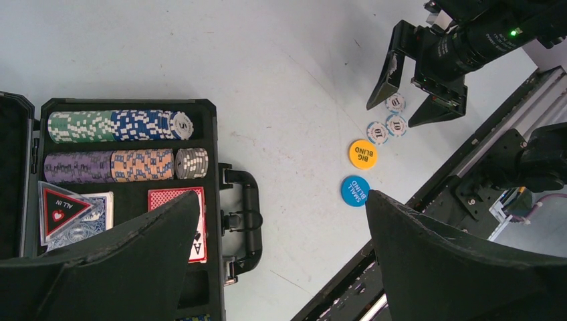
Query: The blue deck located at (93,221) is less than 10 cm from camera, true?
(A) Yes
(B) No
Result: B
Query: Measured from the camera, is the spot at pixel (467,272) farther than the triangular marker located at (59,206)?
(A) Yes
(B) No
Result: B
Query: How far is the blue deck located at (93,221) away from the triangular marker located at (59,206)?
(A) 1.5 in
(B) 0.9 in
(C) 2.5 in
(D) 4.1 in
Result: A
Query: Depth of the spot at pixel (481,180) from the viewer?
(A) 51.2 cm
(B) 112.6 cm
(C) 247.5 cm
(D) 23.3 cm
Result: A
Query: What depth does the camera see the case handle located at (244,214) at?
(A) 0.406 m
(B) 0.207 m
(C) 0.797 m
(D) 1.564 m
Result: A
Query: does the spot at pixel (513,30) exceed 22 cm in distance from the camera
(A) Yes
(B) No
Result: A
